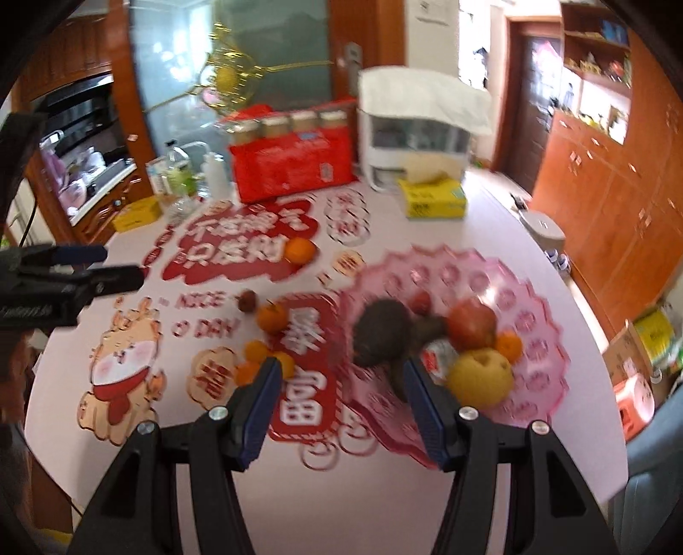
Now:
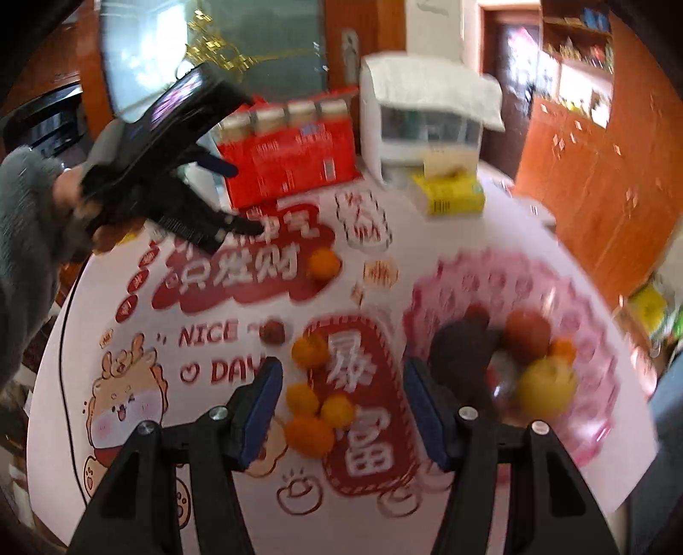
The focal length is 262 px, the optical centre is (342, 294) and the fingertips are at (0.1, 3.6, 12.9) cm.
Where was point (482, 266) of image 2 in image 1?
[434, 260]
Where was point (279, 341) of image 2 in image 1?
[252, 310]
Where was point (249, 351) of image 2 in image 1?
[229, 315]
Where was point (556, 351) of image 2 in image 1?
[500, 345]
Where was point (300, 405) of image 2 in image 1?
[252, 356]
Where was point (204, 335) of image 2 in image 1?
[197, 301]
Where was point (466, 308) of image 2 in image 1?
[411, 295]
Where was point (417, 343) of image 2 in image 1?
[349, 317]
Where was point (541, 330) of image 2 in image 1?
[482, 321]
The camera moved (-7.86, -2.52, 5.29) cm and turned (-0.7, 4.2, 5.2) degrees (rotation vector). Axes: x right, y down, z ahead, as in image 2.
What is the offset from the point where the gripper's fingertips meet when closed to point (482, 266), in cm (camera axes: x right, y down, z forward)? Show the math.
Match in image 1: (434, 260)
Lens distortion: too large to triangulate
Depth ≈ 28.8 cm
Right of the camera ≈ 17.2 cm
Down from the camera ≈ -3.4 cm
Offset = (right, down, depth) - fingertips = (17.2, -3.4, 28.8) - (0.1, 3.6, 12.9) = (17.1, -7.0, 15.9) cm
Would the fingertips close on that exact spot? no
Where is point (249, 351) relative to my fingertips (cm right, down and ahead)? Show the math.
Match in image 1: (229, 315)
Lens distortion: too large to triangulate
Depth ≈ 29.3 cm
Right of the camera ≈ -11.1 cm
Down from the camera ≈ 6.9 cm
Offset = (right, down, depth) - fingertips = (-11.1, 6.9, 29.3) - (0.1, 3.6, 12.9) = (-11.2, 3.3, 16.4) cm
Would the fingertips close on that exact spot? no
